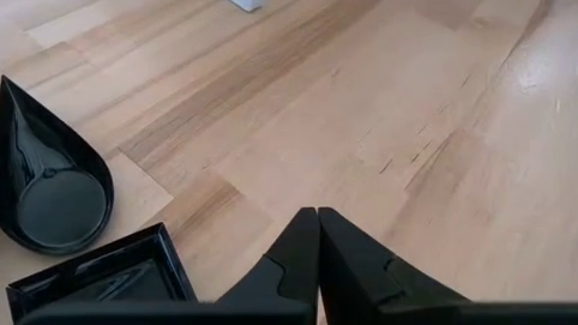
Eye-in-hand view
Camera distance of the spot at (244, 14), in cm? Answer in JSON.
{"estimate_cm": 29.8}
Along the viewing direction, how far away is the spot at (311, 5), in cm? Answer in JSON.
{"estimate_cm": 32.1}
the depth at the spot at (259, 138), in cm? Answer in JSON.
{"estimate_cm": 23.1}
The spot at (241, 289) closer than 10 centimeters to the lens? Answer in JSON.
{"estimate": true}
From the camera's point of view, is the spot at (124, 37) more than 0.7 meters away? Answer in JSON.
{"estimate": false}
